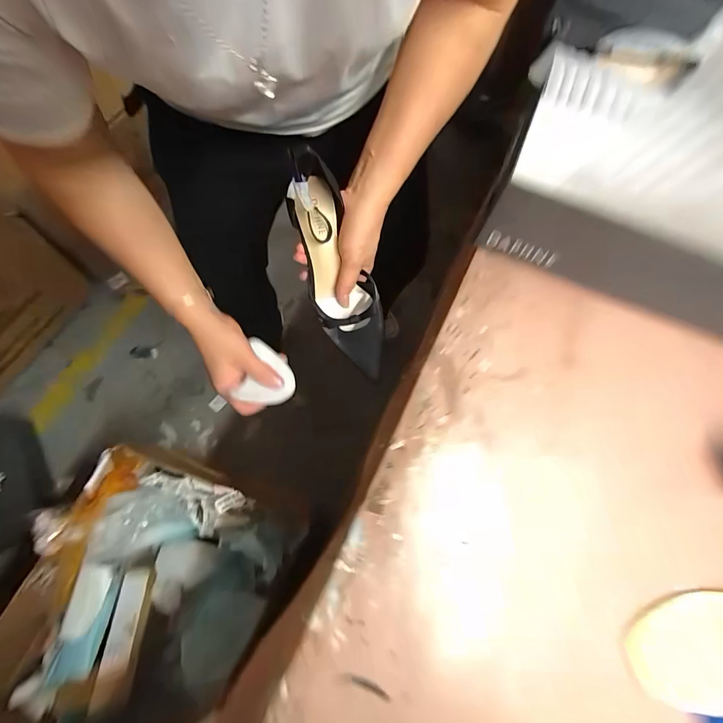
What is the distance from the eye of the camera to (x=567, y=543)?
317mm

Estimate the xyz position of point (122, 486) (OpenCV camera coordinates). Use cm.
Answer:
(-37.8, 19.8, 56.7)

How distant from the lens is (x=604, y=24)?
0.465m

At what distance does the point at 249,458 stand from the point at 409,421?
0.688 metres

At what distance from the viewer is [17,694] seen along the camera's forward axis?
577mm

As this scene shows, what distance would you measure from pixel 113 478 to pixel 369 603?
0.483 m

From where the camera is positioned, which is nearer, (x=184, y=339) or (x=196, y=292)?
(x=196, y=292)

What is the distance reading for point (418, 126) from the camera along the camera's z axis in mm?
355

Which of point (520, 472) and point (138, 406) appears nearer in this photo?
point (520, 472)

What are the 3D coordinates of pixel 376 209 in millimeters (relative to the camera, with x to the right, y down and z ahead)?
(16, -166, 392)

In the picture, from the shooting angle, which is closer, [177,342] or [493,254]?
[493,254]

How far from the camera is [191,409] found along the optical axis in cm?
97.4

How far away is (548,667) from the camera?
0.919 feet

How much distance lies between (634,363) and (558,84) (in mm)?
296

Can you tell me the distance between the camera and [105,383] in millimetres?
1041

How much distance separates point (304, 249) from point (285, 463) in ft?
2.174

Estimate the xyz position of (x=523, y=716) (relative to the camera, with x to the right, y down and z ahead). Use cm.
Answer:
(12.1, 26.7, 26.8)

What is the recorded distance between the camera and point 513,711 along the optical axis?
270mm

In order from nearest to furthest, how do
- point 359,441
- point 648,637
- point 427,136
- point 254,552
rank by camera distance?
point 648,637 < point 427,136 < point 254,552 < point 359,441

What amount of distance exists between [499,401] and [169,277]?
377 mm

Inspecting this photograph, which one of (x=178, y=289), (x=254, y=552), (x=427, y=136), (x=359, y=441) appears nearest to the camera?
(x=427, y=136)

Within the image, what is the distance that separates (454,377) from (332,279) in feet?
0.610

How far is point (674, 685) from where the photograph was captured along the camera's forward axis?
0.879 ft
